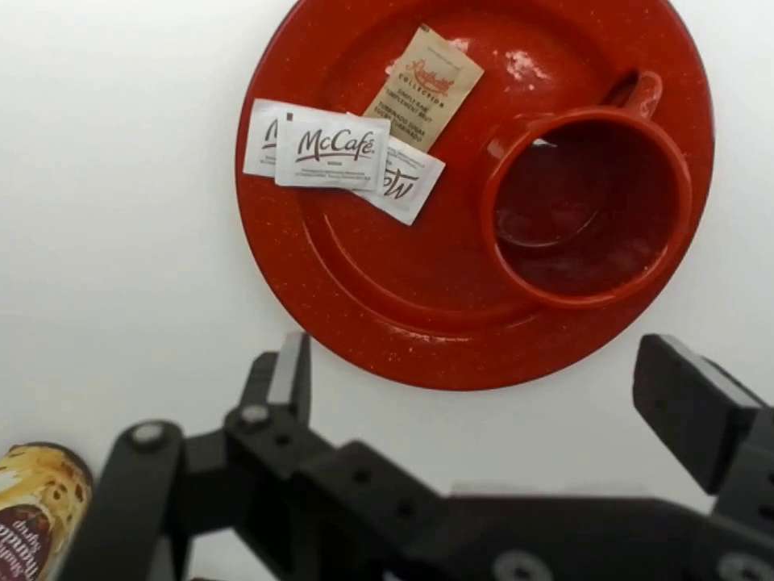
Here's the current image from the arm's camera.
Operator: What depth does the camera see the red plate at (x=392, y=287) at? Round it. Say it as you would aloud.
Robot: thirty-seven centimetres
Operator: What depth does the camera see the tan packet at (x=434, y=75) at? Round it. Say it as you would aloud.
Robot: thirty-three centimetres
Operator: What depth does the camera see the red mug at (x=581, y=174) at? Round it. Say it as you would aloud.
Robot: thirty-four centimetres
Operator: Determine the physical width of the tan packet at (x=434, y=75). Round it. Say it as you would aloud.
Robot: four centimetres
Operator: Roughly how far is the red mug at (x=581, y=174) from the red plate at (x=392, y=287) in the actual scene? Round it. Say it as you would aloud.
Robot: thirteen centimetres
